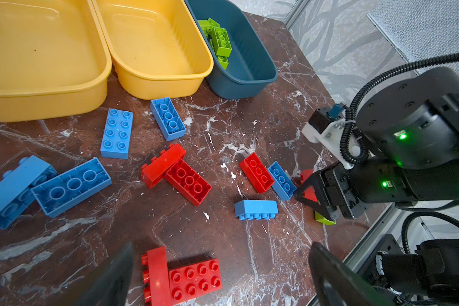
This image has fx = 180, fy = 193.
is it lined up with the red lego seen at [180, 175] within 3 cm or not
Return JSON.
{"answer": false}
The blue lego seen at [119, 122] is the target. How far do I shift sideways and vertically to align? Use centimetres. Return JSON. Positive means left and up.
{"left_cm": 14.2, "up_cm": 1.1}
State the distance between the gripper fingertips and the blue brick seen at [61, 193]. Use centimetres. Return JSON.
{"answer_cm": 20.3}
